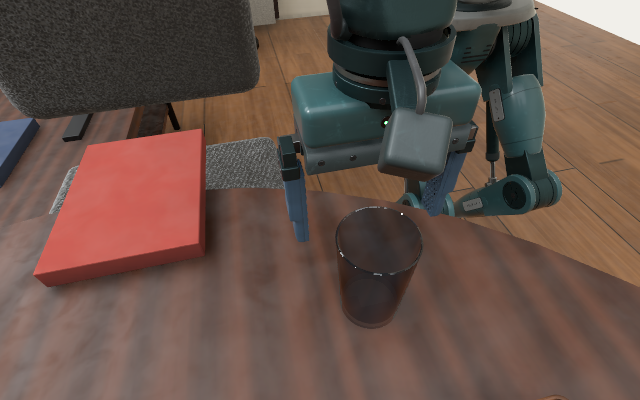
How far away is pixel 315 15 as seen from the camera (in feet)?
10.29

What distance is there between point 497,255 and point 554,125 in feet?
6.08

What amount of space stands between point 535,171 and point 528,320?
64.0 centimetres

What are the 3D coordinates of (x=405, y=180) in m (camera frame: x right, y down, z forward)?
(0.237, -0.054, 0.932)

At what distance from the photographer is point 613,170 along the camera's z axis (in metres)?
1.54

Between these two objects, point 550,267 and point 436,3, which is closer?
point 436,3

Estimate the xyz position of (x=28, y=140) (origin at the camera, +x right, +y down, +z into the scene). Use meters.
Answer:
(-0.893, -0.182, 1.032)

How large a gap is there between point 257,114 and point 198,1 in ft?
4.53

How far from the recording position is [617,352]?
288 millimetres

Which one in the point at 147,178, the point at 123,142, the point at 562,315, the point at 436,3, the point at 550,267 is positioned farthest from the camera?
the point at 123,142

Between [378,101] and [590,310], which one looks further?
[590,310]

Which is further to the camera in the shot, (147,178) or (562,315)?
(147,178)

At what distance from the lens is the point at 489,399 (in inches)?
10.48

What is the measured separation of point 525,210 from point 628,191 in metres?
1.02

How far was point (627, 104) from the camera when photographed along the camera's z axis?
1930 millimetres

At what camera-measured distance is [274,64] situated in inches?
95.73

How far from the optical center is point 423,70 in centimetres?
17.0

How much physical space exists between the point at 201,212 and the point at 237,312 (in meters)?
0.13

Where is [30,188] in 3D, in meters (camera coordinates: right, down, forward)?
(-0.765, -0.030, 0.891)

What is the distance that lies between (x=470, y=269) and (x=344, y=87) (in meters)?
0.25

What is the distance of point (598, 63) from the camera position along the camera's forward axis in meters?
2.30

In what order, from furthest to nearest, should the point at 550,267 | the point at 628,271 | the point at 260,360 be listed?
1. the point at 628,271
2. the point at 550,267
3. the point at 260,360

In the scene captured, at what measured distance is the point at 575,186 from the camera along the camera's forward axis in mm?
1477
